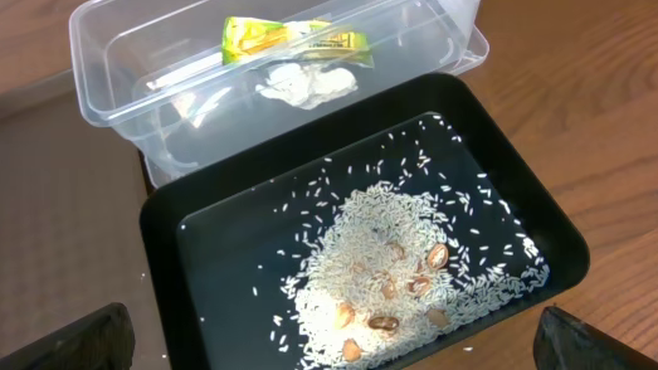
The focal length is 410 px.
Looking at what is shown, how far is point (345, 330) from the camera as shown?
0.280 metres

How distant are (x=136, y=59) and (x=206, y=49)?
0.207 feet

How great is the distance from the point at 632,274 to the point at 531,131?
12.6 cm

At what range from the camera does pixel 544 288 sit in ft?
0.905

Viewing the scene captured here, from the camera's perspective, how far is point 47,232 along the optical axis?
347 millimetres

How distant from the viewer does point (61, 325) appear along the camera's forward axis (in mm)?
307

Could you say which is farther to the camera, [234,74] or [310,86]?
[310,86]

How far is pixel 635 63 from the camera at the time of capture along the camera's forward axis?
34.6 centimetres

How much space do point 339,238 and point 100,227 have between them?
20.3 centimetres

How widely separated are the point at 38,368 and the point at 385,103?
298 millimetres

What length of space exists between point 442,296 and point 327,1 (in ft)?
0.992

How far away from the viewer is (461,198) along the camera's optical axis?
312 millimetres

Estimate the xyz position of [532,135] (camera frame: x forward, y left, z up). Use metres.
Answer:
(0.329, -0.164, 0.040)

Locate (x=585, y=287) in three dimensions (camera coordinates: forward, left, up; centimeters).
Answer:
(27.3, -17.4, -6.9)

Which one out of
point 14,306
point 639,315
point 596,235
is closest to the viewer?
point 639,315

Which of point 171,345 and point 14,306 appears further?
point 14,306

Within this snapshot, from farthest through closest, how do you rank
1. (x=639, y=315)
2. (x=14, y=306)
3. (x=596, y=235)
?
1. (x=14, y=306)
2. (x=596, y=235)
3. (x=639, y=315)

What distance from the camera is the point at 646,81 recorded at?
0.338 metres

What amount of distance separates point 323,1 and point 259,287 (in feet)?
0.935

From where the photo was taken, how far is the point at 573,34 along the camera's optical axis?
0.368m

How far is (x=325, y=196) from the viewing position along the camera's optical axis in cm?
32.7

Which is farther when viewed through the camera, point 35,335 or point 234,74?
point 35,335

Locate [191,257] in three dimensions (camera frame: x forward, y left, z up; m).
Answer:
(0.320, 0.108, -0.057)
